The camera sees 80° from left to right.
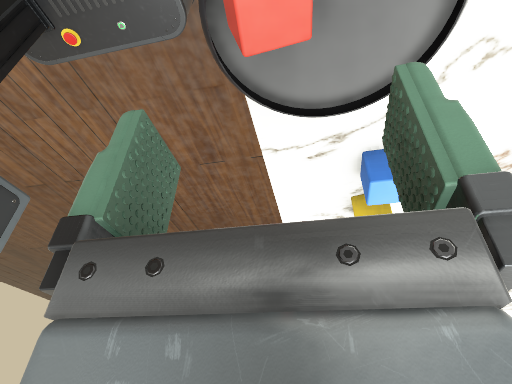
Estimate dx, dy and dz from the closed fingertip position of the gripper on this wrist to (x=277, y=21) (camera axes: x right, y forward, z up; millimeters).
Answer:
(4, 3, 45)

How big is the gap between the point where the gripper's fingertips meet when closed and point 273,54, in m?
0.08

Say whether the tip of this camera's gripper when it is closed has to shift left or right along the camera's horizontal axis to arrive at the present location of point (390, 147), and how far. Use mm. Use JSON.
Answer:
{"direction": "right", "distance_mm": 48}

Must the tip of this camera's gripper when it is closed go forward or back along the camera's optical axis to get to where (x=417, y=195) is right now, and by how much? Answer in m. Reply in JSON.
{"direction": "back", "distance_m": 0.033}

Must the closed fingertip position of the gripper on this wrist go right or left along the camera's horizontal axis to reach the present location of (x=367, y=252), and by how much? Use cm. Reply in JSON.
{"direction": "right", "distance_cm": 1.7}

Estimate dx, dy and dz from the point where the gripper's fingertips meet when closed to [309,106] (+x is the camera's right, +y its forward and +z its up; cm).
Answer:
(3.3, 8.7, 3.3)

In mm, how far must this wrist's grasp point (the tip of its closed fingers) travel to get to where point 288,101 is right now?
93

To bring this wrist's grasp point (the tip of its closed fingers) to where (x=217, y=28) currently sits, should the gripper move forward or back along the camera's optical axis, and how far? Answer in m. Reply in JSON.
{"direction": "forward", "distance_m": 0.045}

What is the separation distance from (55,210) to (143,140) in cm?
233.3

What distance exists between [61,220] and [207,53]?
115.1 centimetres

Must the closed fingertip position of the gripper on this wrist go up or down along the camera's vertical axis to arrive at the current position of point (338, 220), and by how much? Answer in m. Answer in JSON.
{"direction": "down", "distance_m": 0.034}

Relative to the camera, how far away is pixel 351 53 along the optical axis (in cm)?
18.3

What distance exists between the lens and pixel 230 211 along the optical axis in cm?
200.6

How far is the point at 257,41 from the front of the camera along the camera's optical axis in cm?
13.5

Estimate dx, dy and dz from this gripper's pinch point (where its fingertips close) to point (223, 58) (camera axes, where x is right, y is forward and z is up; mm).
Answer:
(-25, 59, 54)

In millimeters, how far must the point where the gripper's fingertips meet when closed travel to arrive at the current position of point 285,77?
85

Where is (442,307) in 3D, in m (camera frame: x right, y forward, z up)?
(0.033, 0.054, -0.021)

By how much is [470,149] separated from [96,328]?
98 millimetres

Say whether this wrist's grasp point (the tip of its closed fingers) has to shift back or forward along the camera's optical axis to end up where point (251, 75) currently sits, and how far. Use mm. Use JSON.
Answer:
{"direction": "forward", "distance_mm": 69}

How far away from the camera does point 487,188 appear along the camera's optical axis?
69 mm
